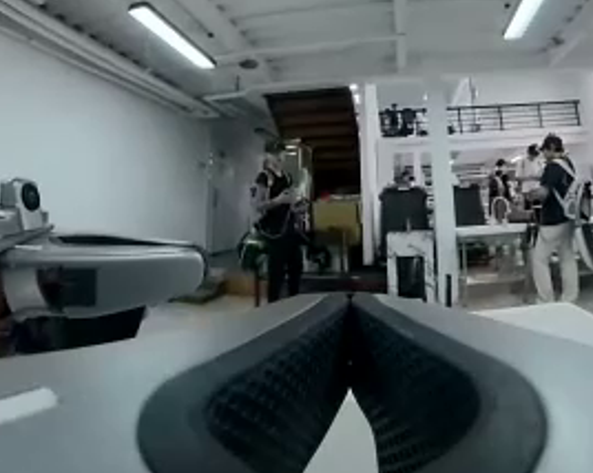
depth reading for the spot at <226, 226>: 17.4 feet
the spot at <498, 213> camera depth: 11.1 feet
estimated depth of the spot at <94, 142>: 11.1 feet
the spot at <554, 268> depth (from camera): 10.3 feet
the spot at <262, 177>/the spot at <284, 74> closer to camera: the spot at <262, 177>
the spot at <85, 74> depth value: 10.0 feet
distance from the spot at <554, 268> to the spot at <226, 226>: 14.6 feet
